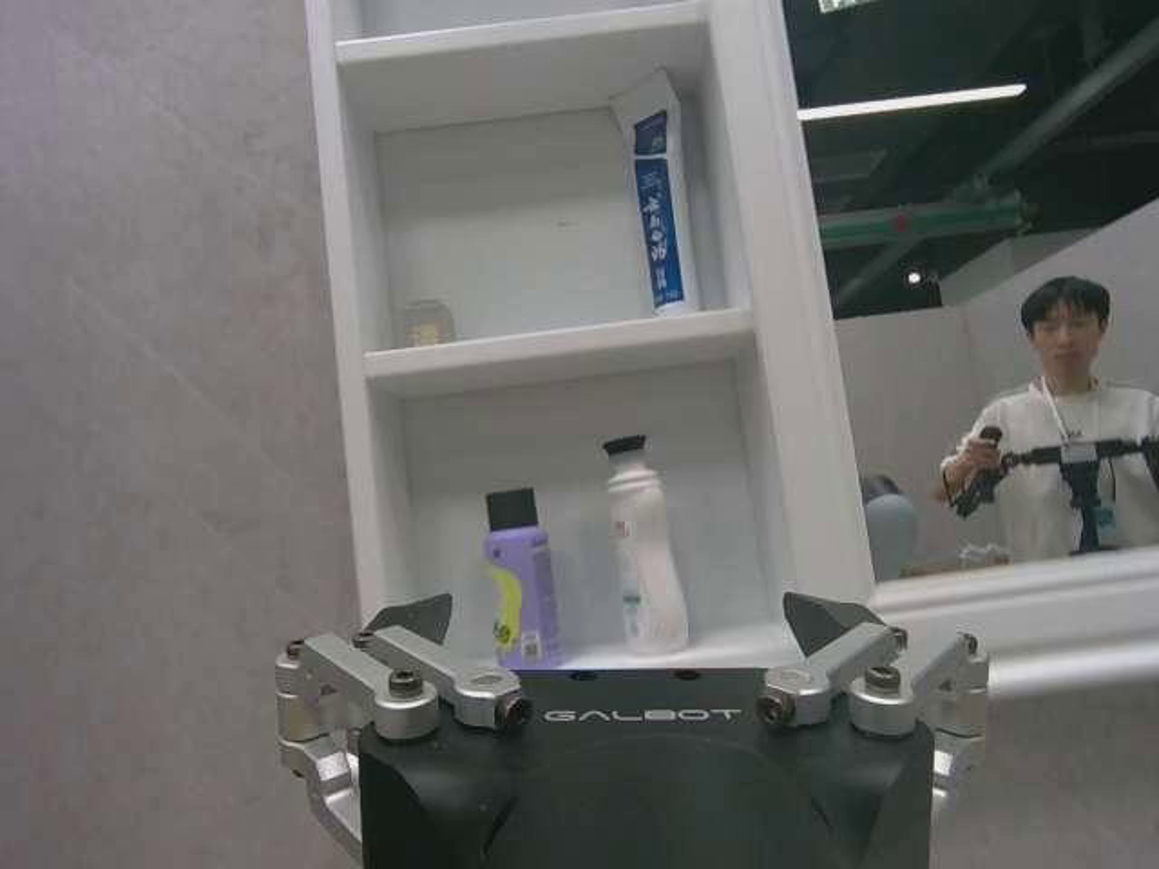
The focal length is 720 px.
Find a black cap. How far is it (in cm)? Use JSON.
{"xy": [509, 507], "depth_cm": 49.4}
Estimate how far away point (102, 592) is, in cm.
56.6
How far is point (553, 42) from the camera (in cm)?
48.2
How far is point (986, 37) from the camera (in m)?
0.530
